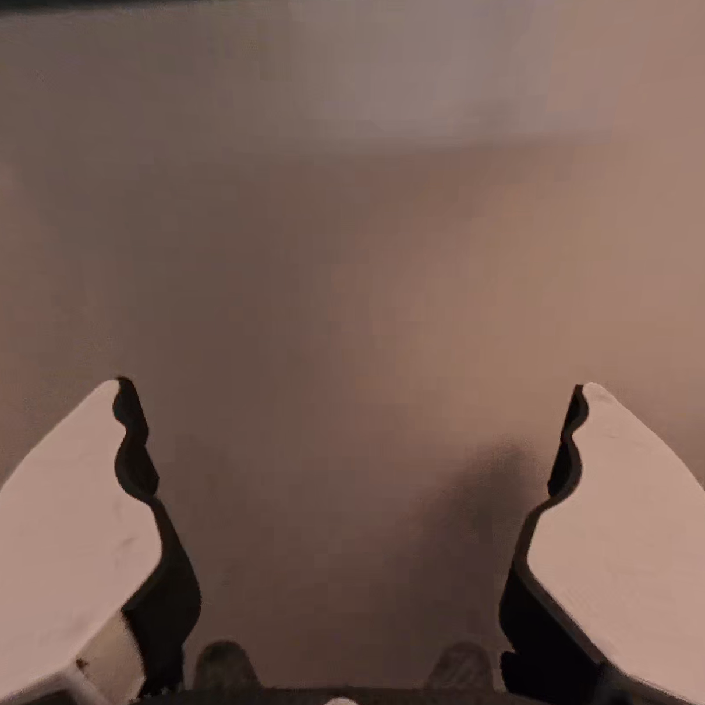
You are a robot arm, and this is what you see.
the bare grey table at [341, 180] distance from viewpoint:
19.9 cm
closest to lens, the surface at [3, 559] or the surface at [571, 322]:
the surface at [3, 559]
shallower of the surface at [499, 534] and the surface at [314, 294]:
the surface at [499, 534]
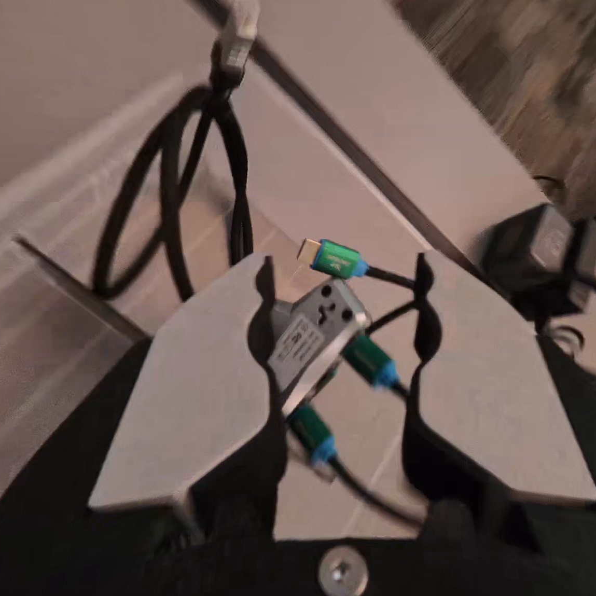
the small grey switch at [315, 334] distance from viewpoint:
24.2 cm
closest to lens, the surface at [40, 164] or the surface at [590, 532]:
the surface at [590, 532]
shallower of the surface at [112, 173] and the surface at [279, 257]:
the surface at [112, 173]
